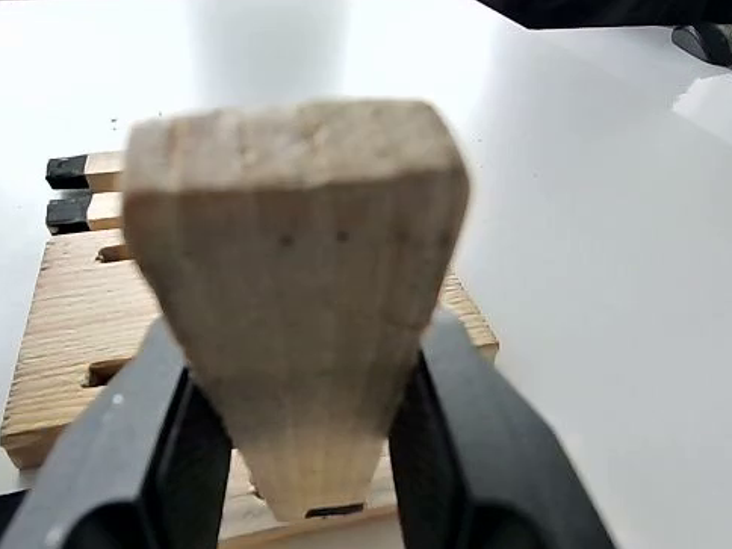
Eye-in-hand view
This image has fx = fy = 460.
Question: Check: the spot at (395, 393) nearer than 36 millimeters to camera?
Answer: no

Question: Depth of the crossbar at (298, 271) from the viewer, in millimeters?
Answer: 52 millimeters

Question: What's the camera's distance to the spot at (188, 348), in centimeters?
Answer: 5.9 centimeters

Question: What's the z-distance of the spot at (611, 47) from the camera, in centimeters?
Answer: 67.5 centimeters

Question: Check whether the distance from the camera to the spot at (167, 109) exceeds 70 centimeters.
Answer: no

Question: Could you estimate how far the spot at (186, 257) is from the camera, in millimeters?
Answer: 48 millimeters

